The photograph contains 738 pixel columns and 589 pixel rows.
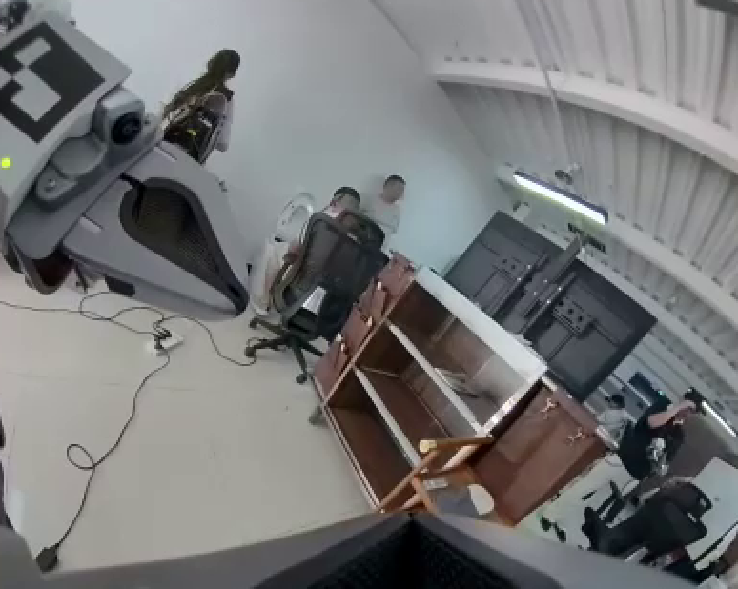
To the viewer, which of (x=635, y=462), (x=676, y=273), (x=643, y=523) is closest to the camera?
(x=643, y=523)

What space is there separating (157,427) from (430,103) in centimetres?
362.2

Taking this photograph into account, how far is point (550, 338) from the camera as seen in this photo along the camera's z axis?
54.60 inches

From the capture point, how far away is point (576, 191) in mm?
2825

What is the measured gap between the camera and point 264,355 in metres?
1.929

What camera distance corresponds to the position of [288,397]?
65.80 inches

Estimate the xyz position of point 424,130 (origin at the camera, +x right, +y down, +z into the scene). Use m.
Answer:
(0.558, -1.853, 3.123)

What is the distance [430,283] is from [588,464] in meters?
0.926

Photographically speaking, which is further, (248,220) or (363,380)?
(248,220)

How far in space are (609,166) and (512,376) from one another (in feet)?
7.703

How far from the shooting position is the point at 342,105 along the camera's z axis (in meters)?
2.652

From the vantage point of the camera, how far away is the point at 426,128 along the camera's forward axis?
3120 millimetres

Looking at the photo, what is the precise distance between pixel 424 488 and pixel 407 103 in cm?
341.0

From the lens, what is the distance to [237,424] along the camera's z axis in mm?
1277

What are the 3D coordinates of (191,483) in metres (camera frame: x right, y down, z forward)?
(-0.710, 0.666, 0.878)

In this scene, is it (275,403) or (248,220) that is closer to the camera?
(275,403)

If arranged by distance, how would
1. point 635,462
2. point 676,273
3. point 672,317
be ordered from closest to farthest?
point 635,462, point 676,273, point 672,317

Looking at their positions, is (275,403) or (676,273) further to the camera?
(676,273)

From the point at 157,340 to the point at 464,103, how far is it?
141.79 inches

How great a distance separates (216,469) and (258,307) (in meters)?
1.466

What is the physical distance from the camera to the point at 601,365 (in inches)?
45.95

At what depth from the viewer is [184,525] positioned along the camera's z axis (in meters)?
0.714

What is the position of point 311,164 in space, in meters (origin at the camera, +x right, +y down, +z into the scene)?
(-0.557, -1.249, 2.799)
